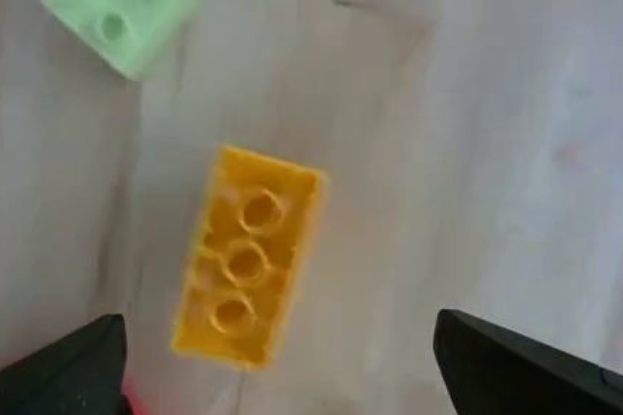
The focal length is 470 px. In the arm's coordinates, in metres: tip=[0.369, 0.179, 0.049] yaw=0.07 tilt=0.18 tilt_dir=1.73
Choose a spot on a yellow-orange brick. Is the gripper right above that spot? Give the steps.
Yellow-orange brick: pixel (247, 259)
Where the gripper would land: (284, 300)
Error right in the image ≈ -0.011 m
Error up in the image ≈ 0.013 m
Image right, in the arm's axes = (cos(yaw), sin(yaw)) = (cos(0.07), sin(0.07)) = (0.998, 0.070)
Image up, in the arm's axes = (-sin(yaw), cos(yaw)) = (-0.070, 0.998)
Move = error right × image right + error up × image up = -0.011 × (0.998, 0.070) + 0.013 × (-0.070, 0.998) = (-0.012, 0.012) m
Target = tip + move = (0.369, 0.179) + (-0.012, 0.012) = (0.357, 0.191) m
Distance to move = √((-0.012)² + 0.012²) = 0.017 m
Lined up (within 0.02 m)? 0.017 < 0.02, so yes
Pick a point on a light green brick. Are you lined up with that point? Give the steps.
Light green brick: pixel (121, 28)
Where the gripper would land: (284, 300)
Error right in the image ≈ -0.046 m
Error up in the image ≈ 0.076 m
Image right, in the arm's axes = (cos(yaw), sin(yaw)) = (cos(0.07), sin(0.07)) = (0.998, 0.070)
Image up, in the arm's axes = (-sin(yaw), cos(yaw)) = (-0.070, 0.998)
Move = error right × image right + error up × image up = -0.046 × (0.998, 0.070) + 0.076 × (-0.070, 0.998) = (-0.051, 0.073) m
Target = tip + move = (0.369, 0.179) + (-0.051, 0.073) = (0.318, 0.252) m
Distance to move = √((-0.051)² + 0.073²) = 0.089 m
Lined up (within 0.02 m)? 0.089 ≥ 0.02, so no
